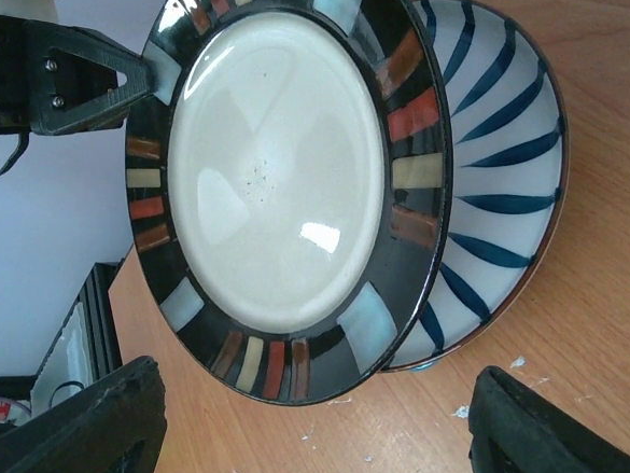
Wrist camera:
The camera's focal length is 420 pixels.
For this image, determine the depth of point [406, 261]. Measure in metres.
0.152 metres
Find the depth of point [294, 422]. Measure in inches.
11.8 inches
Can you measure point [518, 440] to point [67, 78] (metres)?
0.301 metres
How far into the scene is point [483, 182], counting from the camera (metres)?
0.193 metres
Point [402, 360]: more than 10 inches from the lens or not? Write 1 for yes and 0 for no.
0
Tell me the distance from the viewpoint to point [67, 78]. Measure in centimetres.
26.2 centimetres
